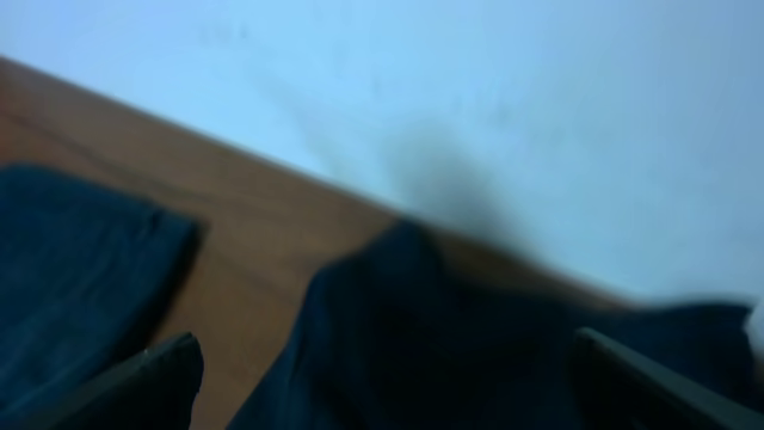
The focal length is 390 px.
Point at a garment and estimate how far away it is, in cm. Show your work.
Position in the image: (423, 350)
Endpoints: (294, 327), (741, 324)
Span in pixels = √((741 - 294)² + (327 - 324)²) = 447 px
Real span ≈ 37.6 cm
Distance = focal length · real span / span in pixels = 390 · 37.6 / 447 = 32.8 cm
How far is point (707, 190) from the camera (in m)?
0.267
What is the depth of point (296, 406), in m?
0.264
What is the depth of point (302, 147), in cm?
39.9
